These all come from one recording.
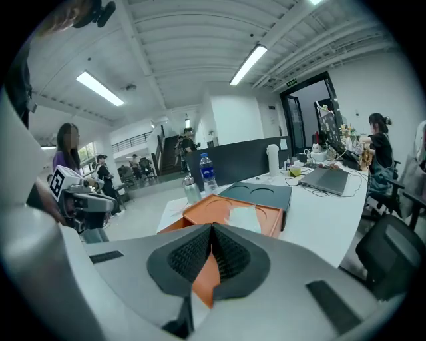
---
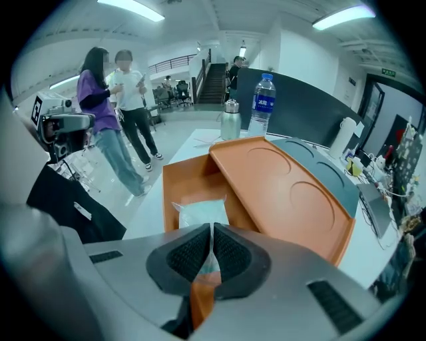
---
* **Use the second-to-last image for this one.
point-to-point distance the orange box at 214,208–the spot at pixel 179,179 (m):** 3.3
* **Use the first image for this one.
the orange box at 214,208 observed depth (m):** 0.3
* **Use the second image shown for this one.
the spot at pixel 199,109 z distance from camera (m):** 3.1
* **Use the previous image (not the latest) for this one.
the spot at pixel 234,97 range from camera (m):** 2.4
